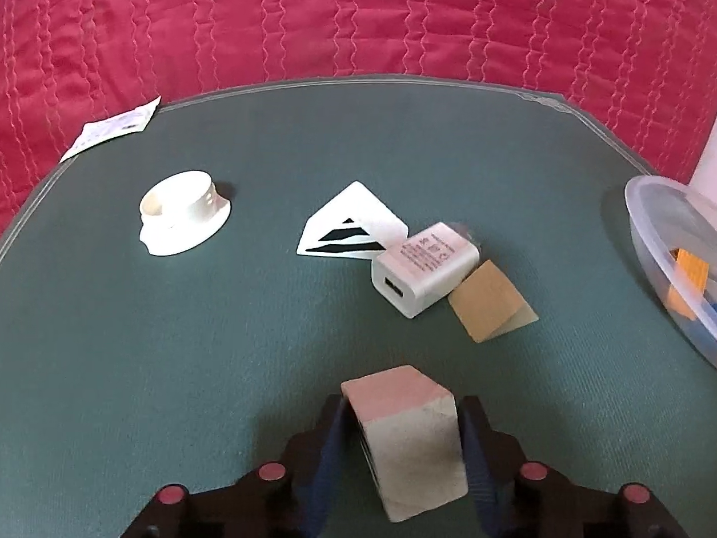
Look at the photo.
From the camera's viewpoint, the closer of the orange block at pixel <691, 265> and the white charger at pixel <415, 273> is the white charger.
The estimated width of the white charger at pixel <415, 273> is 3.1 cm.
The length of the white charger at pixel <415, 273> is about 4.8 cm.
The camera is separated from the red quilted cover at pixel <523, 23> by 38.0 cm.
